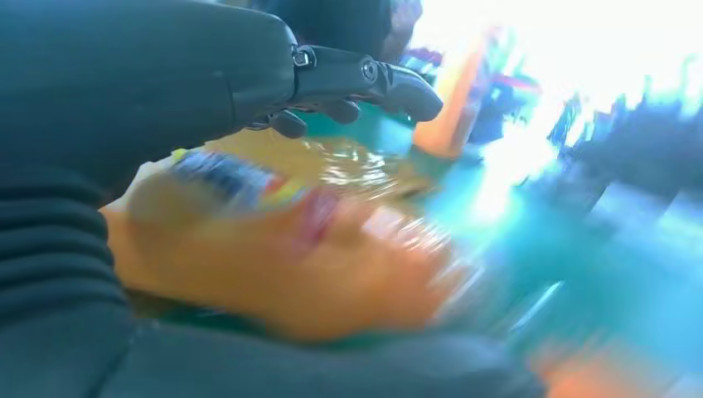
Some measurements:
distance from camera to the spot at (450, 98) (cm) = 50.3
